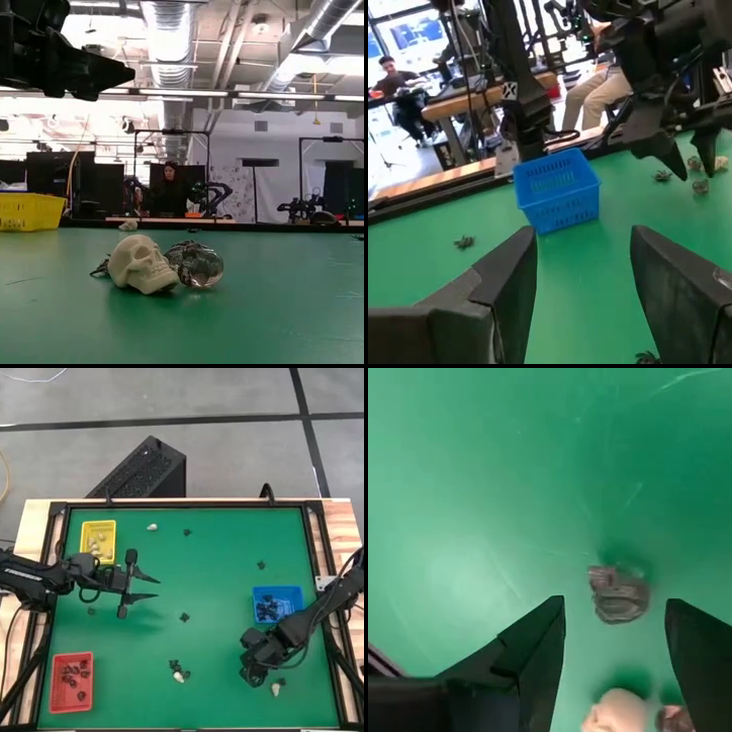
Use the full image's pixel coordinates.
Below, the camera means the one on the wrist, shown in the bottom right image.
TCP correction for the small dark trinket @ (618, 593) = Right: 1 millimeter, up: 3 millimeters
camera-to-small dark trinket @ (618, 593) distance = 115 millimeters
